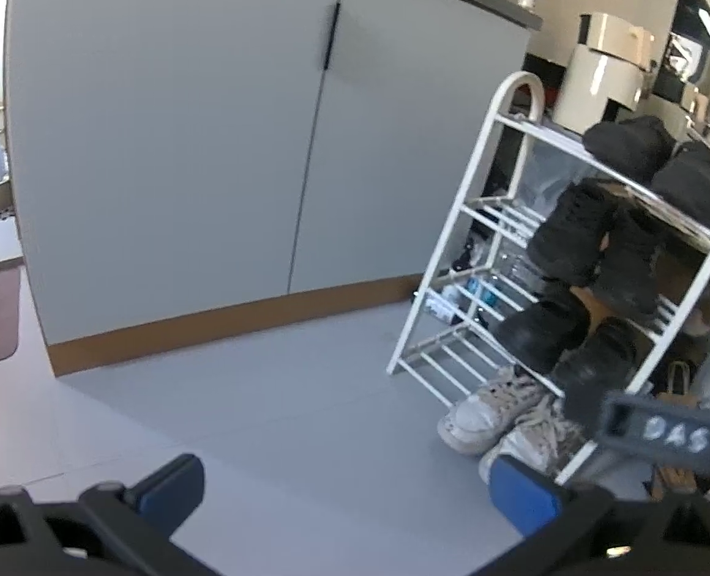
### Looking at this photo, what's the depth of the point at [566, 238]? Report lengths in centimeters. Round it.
57

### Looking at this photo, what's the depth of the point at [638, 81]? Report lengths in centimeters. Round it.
92

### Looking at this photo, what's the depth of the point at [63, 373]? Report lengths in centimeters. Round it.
72

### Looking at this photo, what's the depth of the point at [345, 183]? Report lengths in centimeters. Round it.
84

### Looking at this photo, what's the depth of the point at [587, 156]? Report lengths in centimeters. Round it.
57

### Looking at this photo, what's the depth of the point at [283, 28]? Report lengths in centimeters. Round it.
60

